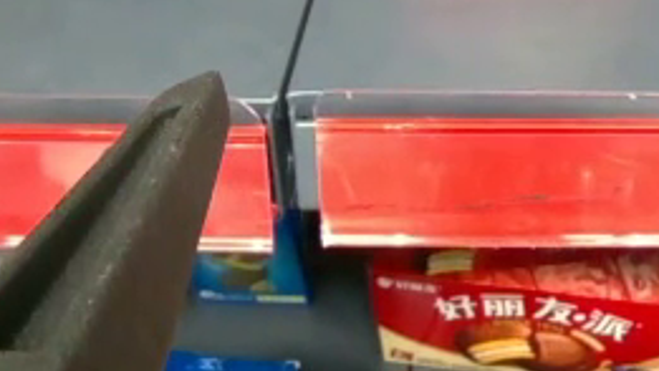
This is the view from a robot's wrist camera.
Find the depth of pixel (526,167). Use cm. I'd estimate 26.0 cm.
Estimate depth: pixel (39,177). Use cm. Somewhere near 29.0 cm.
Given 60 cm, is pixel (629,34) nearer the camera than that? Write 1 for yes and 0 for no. 1
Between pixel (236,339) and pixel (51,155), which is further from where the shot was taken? Pixel (236,339) is more distant.
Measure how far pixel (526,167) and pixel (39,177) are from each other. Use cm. That's roughly 15.9 cm.
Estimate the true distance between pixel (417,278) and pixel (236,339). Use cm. Close to 17.9 cm.
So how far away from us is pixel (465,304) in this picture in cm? Its depth is about 60.8 cm.
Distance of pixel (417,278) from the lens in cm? 60.5 cm from the camera.
